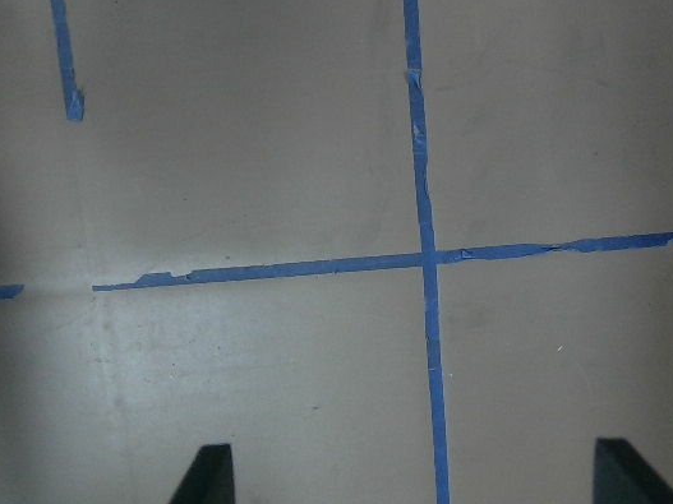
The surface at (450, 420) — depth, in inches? About 17.8 in from the camera.
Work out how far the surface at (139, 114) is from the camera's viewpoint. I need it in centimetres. Roughly 42.4 cm from the viewpoint.
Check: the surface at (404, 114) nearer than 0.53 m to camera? Yes.
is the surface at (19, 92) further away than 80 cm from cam No.
